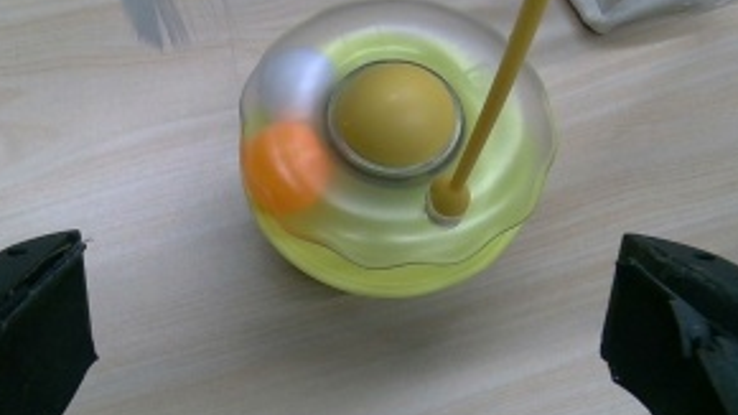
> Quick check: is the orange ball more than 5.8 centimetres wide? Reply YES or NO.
NO
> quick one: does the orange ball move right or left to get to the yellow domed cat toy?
right
